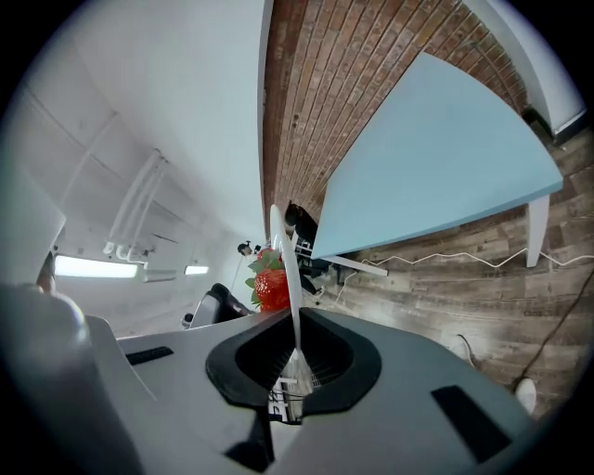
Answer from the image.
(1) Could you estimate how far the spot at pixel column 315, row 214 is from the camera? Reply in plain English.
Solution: 212 cm.
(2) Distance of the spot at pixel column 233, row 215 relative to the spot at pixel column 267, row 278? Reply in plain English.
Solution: Close to 302 cm.
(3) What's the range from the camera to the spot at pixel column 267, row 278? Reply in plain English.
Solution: 13 cm.
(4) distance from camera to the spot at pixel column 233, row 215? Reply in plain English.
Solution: 279 cm from the camera.
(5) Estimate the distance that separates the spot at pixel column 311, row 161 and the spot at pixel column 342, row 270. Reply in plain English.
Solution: Around 151 cm, point to point.
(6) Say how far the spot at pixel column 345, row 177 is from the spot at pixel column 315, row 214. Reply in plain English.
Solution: Straight line: 126 cm.
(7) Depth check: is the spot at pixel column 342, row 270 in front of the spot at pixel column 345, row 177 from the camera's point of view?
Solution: No
